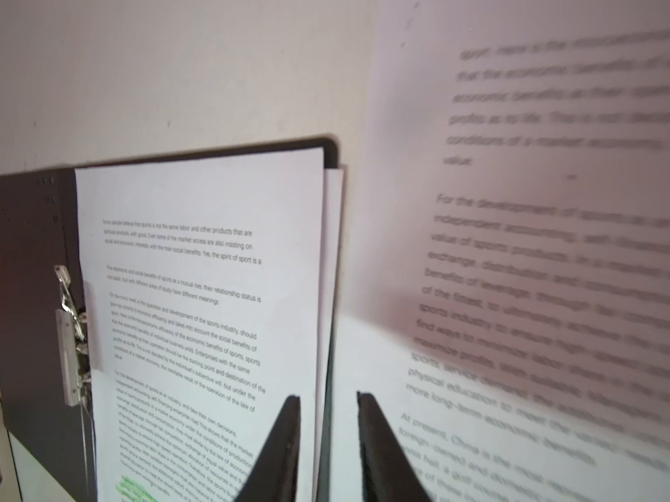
<question>What's the camera depth reading for the surface at (250,208)? Measure in centimetres.</question>
<answer>13.7 centimetres.</answer>
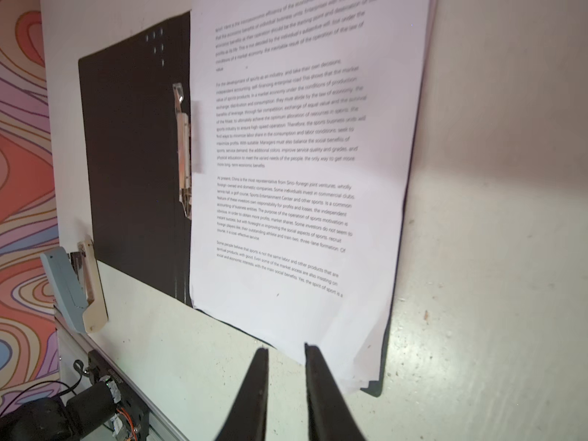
<question>What's the camera depth reading for the surface at (180,311)? Measure in centimetres.</question>
<answer>31.9 centimetres.</answer>
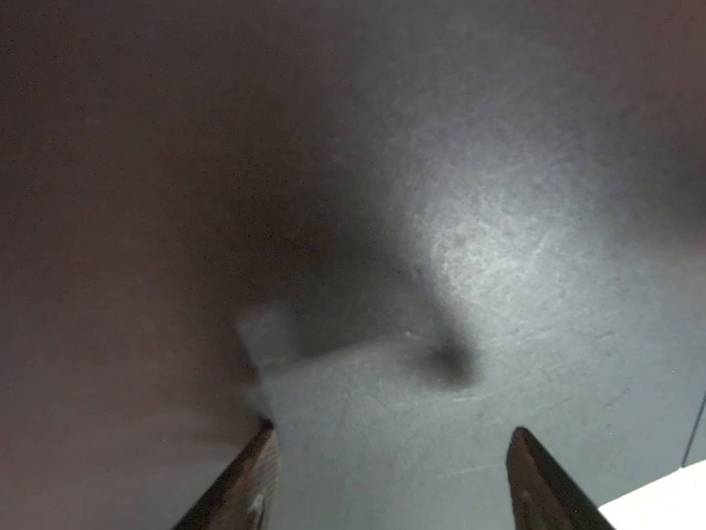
<question>What's the camera depth reading for the surface at (527,192)? Measure in centimetres.</question>
<answer>7.6 centimetres.</answer>
